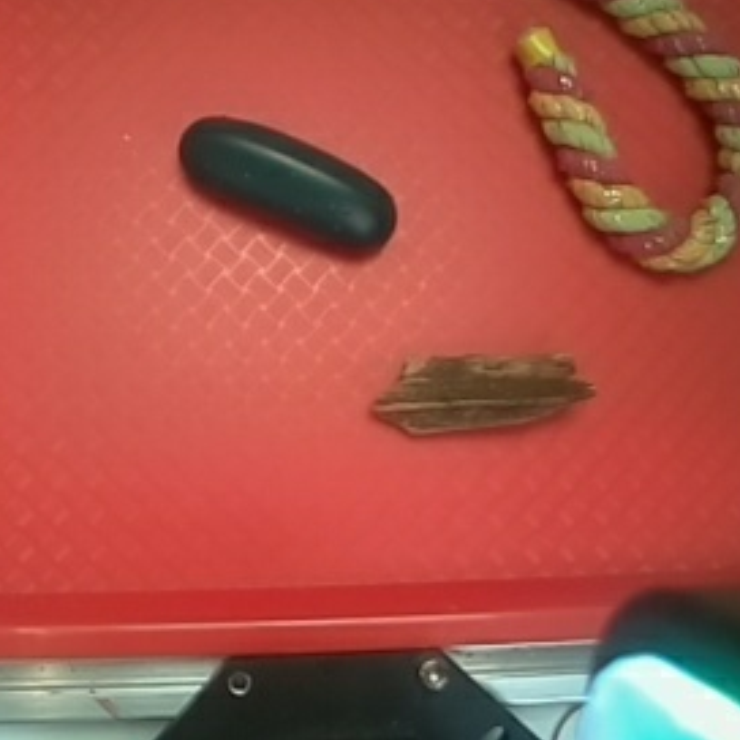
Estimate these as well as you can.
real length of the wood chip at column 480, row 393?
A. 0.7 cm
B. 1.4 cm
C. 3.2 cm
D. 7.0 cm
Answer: D
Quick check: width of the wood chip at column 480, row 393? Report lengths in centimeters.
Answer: 2.3 cm.
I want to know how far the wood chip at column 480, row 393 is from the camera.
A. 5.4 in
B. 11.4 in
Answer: B
